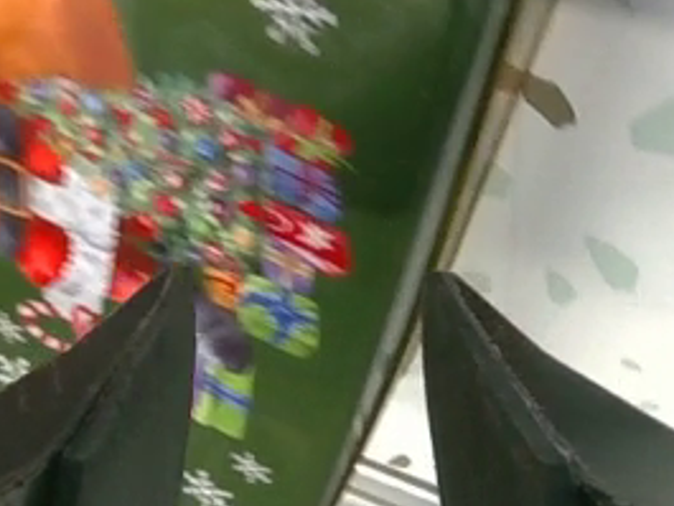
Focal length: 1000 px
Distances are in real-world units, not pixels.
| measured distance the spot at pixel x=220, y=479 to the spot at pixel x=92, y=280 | 5.4 centimeters |
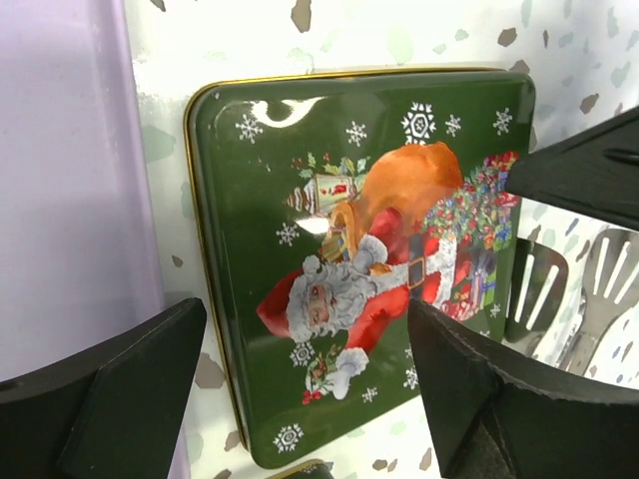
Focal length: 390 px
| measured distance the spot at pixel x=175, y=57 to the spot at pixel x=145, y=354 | 9.3 centimeters |
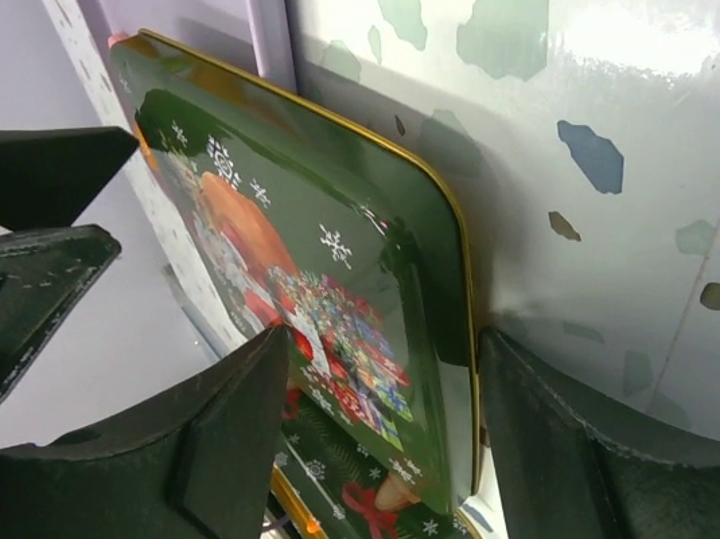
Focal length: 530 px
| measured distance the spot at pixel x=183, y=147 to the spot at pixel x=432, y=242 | 10.9 centimeters |
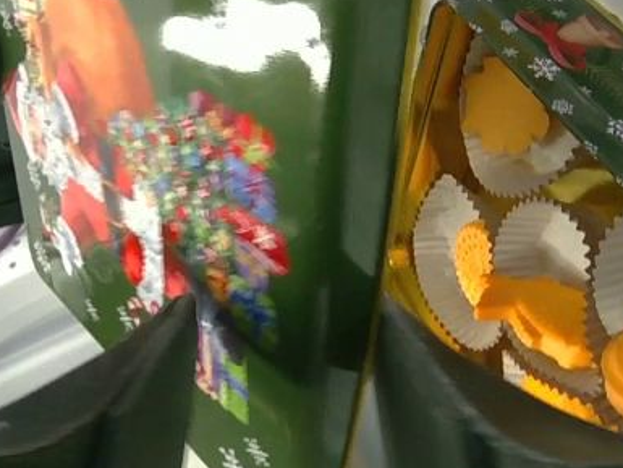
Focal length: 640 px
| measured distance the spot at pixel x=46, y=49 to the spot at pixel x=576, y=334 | 21.3 centimeters |
